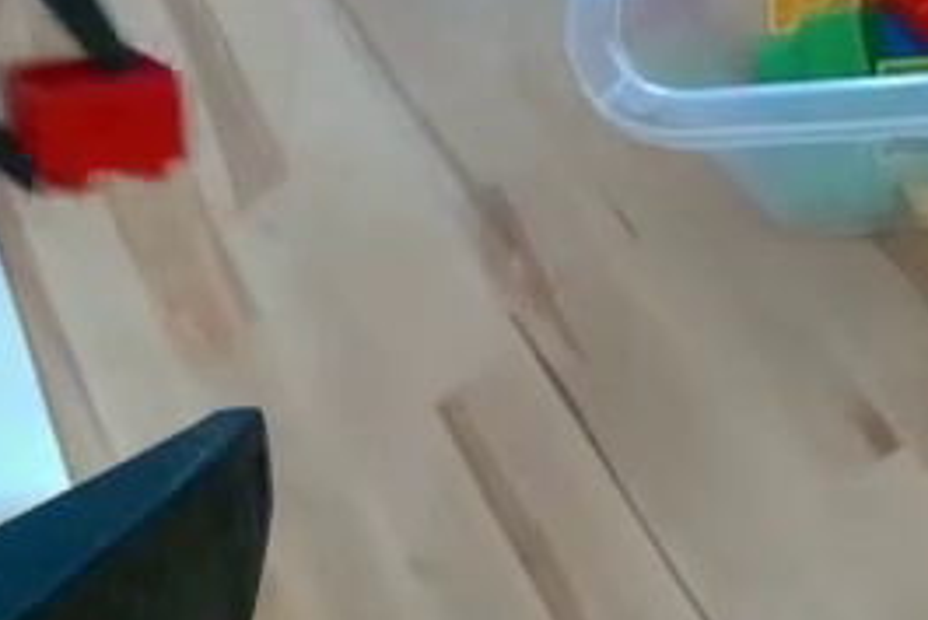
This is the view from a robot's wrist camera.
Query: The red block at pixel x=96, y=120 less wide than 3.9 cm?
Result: Yep.
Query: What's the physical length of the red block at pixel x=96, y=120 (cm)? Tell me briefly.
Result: close to 3.5 cm
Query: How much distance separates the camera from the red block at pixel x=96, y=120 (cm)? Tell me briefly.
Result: Its depth is about 24.3 cm.
